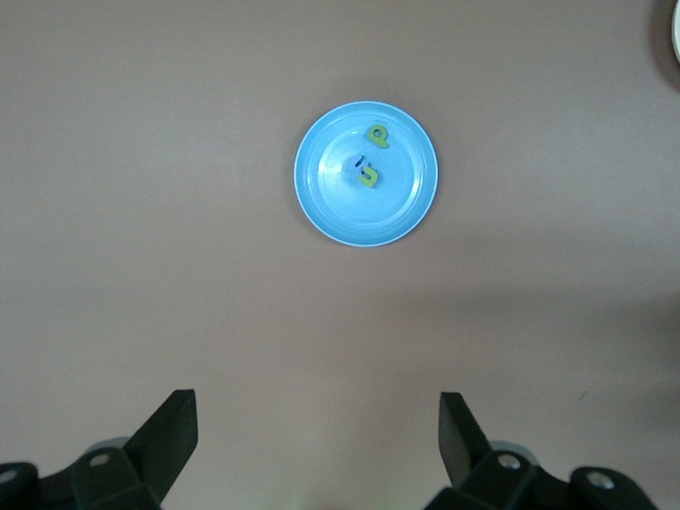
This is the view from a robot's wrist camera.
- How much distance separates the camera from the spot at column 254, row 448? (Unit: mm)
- About 681mm
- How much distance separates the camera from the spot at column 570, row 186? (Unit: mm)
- About 593mm
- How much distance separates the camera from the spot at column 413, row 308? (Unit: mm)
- About 631mm
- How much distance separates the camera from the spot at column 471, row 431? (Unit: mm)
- About 120mm
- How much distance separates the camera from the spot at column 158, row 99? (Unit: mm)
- About 591mm
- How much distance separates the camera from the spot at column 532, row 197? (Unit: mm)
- About 597mm
